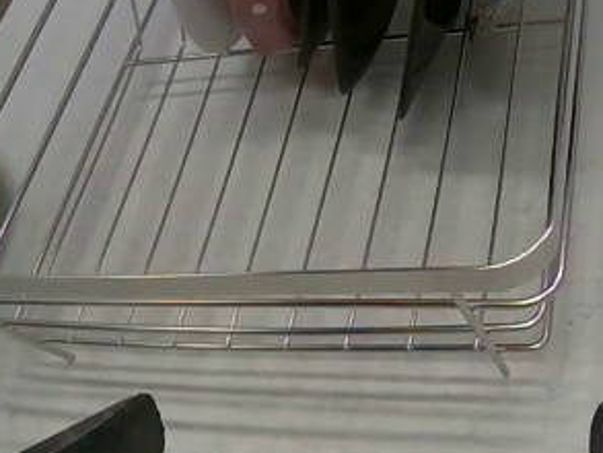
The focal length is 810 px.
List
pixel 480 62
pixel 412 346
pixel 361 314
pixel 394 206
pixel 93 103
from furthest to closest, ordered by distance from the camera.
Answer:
pixel 93 103, pixel 480 62, pixel 394 206, pixel 361 314, pixel 412 346

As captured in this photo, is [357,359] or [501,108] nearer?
[357,359]

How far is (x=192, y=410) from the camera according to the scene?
395mm

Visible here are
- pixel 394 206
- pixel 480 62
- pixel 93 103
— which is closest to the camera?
pixel 394 206

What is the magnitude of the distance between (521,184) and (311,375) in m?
0.14

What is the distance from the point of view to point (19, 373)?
454 mm

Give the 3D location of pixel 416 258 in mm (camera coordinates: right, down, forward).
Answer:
(57, 16, 398)

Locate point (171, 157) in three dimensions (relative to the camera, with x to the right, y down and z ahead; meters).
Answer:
(-0.077, -0.040, 0.511)

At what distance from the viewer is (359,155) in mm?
453

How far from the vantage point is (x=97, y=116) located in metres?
0.56

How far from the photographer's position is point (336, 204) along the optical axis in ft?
1.44

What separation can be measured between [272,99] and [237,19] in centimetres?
8.1

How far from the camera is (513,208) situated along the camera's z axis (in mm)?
393

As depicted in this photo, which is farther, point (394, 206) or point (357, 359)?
point (394, 206)

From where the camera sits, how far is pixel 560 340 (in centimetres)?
34.3

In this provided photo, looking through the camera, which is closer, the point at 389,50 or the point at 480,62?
the point at 480,62

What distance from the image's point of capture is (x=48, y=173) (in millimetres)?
546

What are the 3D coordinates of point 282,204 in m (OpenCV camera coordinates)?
(-0.009, -0.011, 0.452)

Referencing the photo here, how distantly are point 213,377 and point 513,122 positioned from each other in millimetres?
204

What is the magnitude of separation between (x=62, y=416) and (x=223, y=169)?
164 millimetres

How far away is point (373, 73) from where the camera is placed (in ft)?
1.60

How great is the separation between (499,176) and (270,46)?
0.469 ft

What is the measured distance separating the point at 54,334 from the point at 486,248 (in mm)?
243
